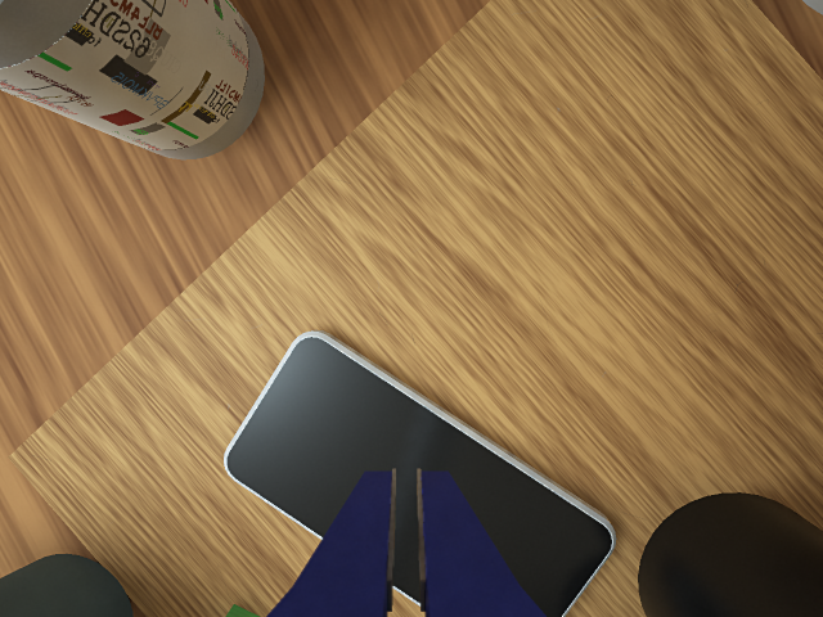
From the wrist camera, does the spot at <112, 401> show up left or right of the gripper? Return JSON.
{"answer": "left"}

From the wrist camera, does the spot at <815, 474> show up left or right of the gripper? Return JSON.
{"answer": "right"}

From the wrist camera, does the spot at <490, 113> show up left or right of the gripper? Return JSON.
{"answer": "right"}

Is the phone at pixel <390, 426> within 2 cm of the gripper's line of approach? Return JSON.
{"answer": false}

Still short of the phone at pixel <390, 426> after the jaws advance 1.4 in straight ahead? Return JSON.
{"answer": true}

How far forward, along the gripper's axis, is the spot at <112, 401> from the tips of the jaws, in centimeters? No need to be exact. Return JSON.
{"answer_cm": 11}

